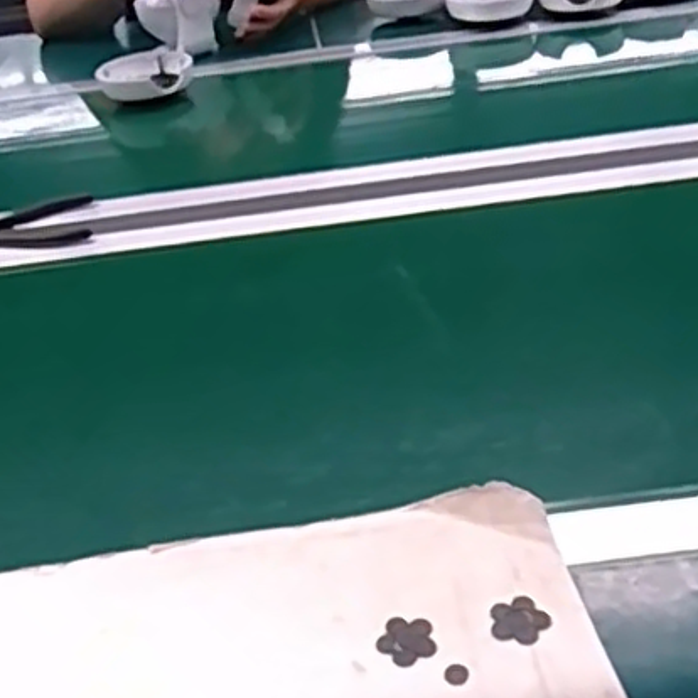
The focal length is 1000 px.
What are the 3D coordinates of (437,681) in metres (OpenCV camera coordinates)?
(0.038, 0.145, 0.432)

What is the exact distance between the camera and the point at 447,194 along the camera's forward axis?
0.90 m

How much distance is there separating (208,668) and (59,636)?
0.254 feet

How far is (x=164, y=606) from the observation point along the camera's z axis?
1.583 feet

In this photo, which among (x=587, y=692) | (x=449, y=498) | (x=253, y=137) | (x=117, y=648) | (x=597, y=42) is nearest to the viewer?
(x=587, y=692)

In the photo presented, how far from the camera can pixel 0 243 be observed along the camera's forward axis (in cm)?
90.4

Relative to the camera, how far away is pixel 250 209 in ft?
2.99

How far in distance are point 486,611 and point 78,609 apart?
0.649 feet

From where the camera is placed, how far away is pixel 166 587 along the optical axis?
0.49 metres

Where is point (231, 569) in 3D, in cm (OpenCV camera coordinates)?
(-5.9, 11.1, 49.9)

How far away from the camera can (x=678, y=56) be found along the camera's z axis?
1348 millimetres

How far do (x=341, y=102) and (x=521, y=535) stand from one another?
1190 mm

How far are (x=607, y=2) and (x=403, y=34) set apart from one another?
28.3 centimetres

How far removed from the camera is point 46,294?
0.89 meters

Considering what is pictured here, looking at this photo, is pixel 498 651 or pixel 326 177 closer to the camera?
pixel 498 651

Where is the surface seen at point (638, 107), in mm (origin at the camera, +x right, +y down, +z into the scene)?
(390, -326, 1380)

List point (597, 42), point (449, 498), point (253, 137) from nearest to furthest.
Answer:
point (449, 498) < point (597, 42) < point (253, 137)

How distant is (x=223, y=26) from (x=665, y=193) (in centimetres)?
74.4

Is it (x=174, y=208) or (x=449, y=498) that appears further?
(x=174, y=208)

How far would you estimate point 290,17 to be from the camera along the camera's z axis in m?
1.47

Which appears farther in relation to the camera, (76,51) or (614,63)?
(76,51)

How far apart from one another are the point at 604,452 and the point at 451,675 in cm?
18.1

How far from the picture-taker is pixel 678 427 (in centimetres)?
57.6
